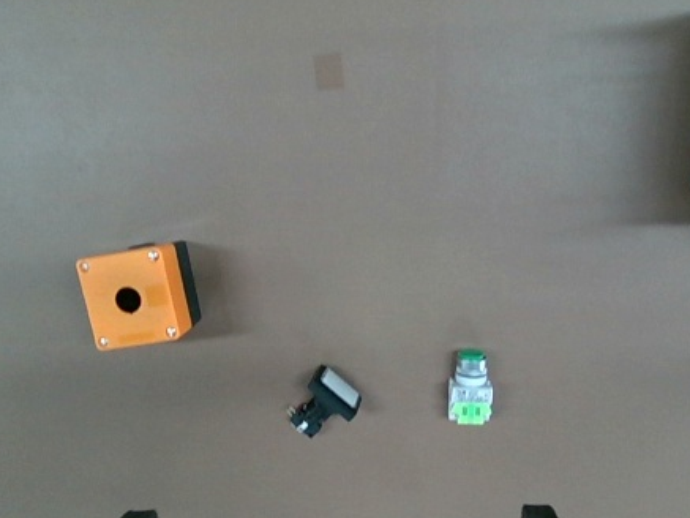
If you reflected this image in a mirror held along its side edge, would the reflection show the green-capped switch near (469, 389) to the right or left of the small black switch near (322, 401)?
Options: left | right
Answer: left
If this photo were rotated 90 degrees clockwise, would the green-capped switch near (469, 389) end up below or above the small black switch near (322, 401)?
Options: above | below
Answer: below
